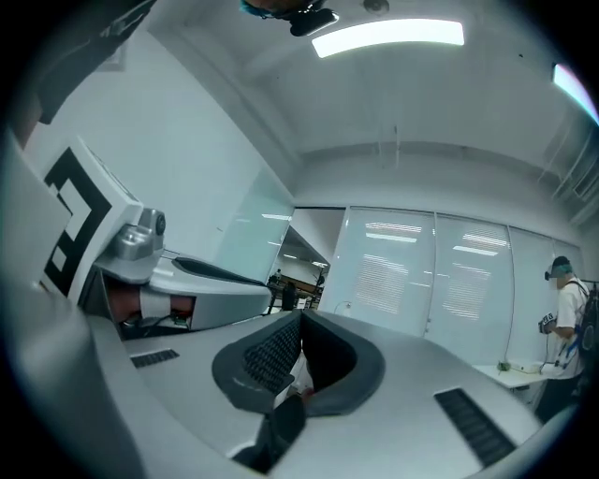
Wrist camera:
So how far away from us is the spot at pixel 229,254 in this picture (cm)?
163.2 cm.

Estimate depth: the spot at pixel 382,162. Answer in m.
About 1.855 m from the camera.

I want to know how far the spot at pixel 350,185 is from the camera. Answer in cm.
That's 200.2 cm.

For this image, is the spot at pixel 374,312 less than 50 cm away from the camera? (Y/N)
N

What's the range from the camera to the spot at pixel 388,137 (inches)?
Looks like 68.7 in.

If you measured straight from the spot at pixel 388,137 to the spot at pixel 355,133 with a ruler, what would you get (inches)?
Somewhere around 21.5 in.

